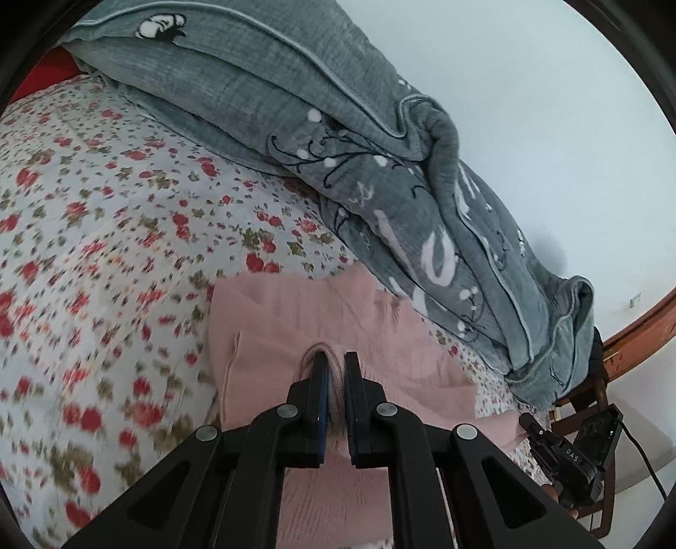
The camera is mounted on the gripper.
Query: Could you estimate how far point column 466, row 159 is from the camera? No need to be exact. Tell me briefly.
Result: Approximately 533 millimetres.
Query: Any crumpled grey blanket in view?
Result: Yes
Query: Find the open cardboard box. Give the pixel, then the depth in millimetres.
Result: I can't see the open cardboard box here.
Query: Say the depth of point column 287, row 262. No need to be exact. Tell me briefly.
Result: It's about 294 millimetres away.
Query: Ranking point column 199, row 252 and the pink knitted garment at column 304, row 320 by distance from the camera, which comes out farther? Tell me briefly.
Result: The pink knitted garment at column 304, row 320 is further.
